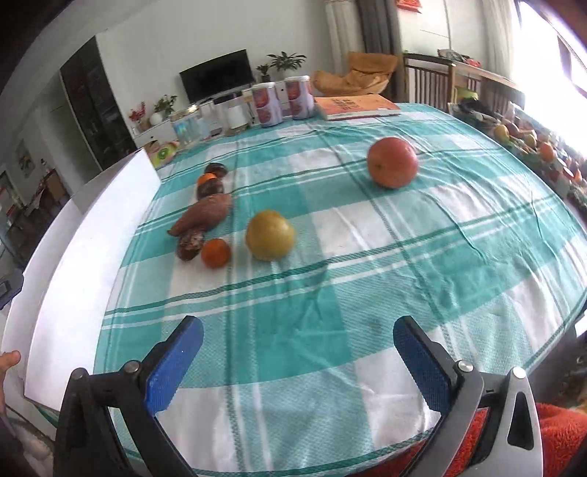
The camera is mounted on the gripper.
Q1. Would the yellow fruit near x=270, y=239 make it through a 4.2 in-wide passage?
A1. yes

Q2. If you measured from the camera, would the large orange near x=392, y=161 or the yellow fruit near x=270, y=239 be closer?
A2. yellow fruit

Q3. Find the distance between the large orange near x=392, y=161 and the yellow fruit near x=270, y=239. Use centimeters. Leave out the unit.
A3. 17.4

